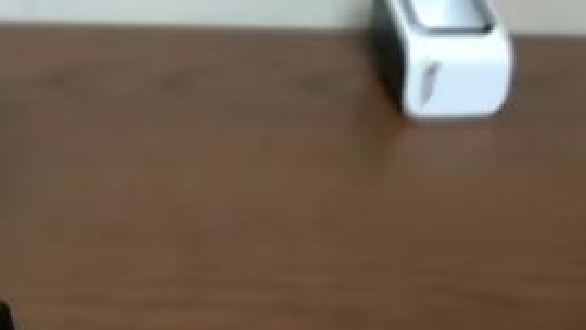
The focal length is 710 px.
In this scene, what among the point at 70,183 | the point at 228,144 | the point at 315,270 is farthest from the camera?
the point at 228,144

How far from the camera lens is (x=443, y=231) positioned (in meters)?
0.430

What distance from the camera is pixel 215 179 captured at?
1.479ft

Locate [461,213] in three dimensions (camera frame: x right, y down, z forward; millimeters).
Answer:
(107, 31, 446)

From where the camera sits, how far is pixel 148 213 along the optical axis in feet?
1.372

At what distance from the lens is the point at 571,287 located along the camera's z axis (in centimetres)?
40.2

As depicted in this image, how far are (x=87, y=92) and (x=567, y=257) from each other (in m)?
0.345

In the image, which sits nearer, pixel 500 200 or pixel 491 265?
pixel 491 265

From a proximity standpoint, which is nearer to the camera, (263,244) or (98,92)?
(263,244)

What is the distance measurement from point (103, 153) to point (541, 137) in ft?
1.047

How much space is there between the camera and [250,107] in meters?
0.523

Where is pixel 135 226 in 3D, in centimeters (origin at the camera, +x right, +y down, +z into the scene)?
(-8.7, 3.4, 40.9)

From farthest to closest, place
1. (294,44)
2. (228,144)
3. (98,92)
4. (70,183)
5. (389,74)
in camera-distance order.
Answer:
(294,44) > (389,74) > (98,92) > (228,144) > (70,183)

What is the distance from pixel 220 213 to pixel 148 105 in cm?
12.7

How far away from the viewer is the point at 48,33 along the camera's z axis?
1.917 feet

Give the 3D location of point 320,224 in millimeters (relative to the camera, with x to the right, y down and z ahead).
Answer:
(17, 35, 425)

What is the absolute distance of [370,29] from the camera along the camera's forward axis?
65.6 cm

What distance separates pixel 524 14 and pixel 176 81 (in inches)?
14.08

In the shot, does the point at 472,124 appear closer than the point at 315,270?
No

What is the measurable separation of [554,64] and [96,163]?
426 millimetres

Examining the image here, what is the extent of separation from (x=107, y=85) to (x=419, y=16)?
0.239 meters

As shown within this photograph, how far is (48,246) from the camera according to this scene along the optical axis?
0.390 m

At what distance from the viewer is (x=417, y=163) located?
48.6 centimetres
